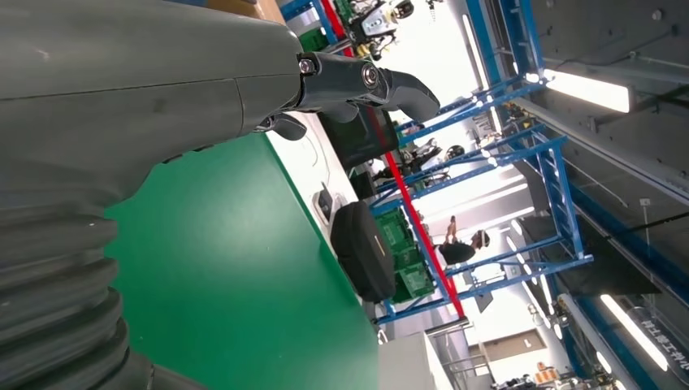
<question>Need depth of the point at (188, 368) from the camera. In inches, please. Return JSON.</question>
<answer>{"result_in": 14.5}</answer>
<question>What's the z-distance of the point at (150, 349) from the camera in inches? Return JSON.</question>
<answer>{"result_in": 13.2}</answer>
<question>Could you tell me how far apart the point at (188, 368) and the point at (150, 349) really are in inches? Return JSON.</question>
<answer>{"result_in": 2.0}</answer>
